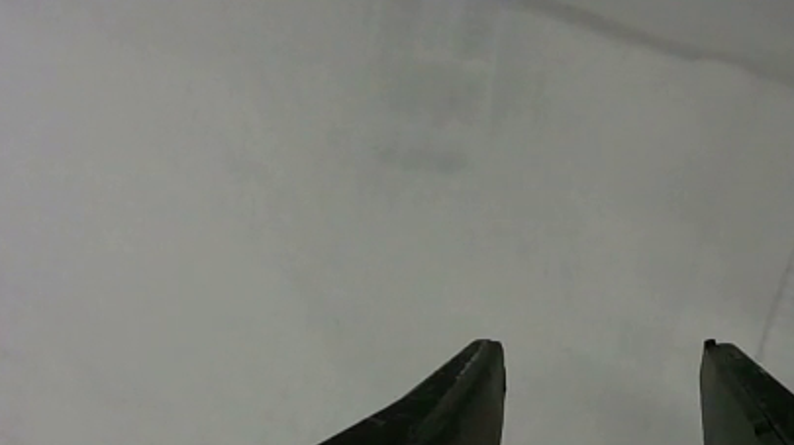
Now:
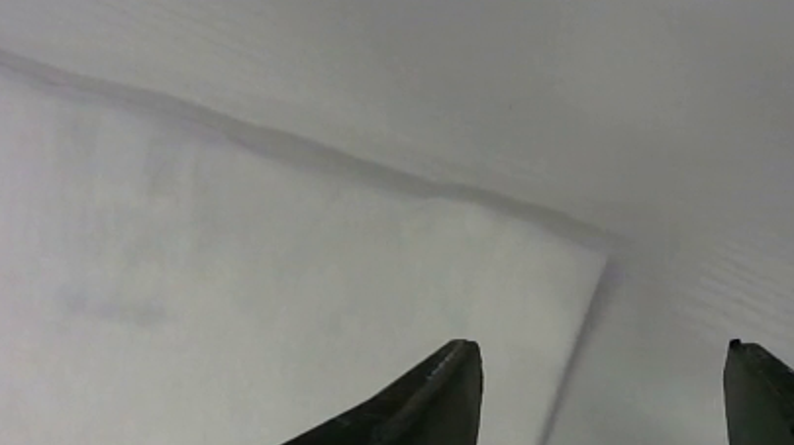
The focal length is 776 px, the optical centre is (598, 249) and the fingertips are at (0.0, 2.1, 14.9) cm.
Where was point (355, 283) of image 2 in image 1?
[631, 140]
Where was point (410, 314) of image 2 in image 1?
[671, 177]
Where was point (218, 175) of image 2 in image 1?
[524, 38]
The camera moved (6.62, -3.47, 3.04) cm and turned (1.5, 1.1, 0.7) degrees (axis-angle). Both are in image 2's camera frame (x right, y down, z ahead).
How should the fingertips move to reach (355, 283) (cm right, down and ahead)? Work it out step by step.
In image 1: (631, 140)
Lens distortion: small
Without the rotation = (631, 140) rotated by (-1.5, -1.1, -0.7) degrees = (615, 160)
Disparity in x = 615 - 355 = 260 px
Pixels from centre = 615 - 598 = 17 px
Depth = (focal length * move right - pixels from centre * move ahead) / disparity = (776 * 6.62 - 17 * 3.04) / 260 = (5137.12 - 51.68) / 260 = 5085.44 / 260 = 19.6 cm
Right of the camera = (x - centre x) * depth / focal length = (355 - 598) * 19.6 / 776 = -6.1 cm
Down from the camera = (y - centre y) * depth / focal length = (283 - 249) * 19.6 / 776 = 0.9 cm
From the fingertips = (right, down, depth) - fingertips = (-6.1, 0.9, 19.6) - (0.0, 2.1, 14.9) = (-6.1, -1.2, 4.7) cm
If I closed now, would that point be between the fingertips? no
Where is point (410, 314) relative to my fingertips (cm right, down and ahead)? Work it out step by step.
In image 1: (671, 177)
Lens distortion: small
Without the rotation = (671, 177) rotated by (-1.5, -1.1, -0.7) degrees = (655, 197)
Disparity in x = 655 - 410 = 245 px
Pixels from centre = 655 - 598 = 57 px
Depth = (focal length * move right - pixels from centre * move ahead) / disparity = (776 * 6.62 - 57 * 3.04) / 245 = (5137.12 - 173.28) / 245 = 4963.84 / 245 = 20.3 cm
Right of the camera = (x - centre x) * depth / focal length = (410 - 598) * 20.3 / 776 = -4.9 cm
Down from the camera = (y - centre y) * depth / focal length = (314 - 249) * 20.3 / 776 = 1.7 cm
From the fingertips = (right, down, depth) - fingertips = (-4.9, 1.7, 20.3) - (0.0, 2.1, 14.9) = (-4.9, -0.4, 5.4) cm
If I closed now, would that point be between the fingertips? no
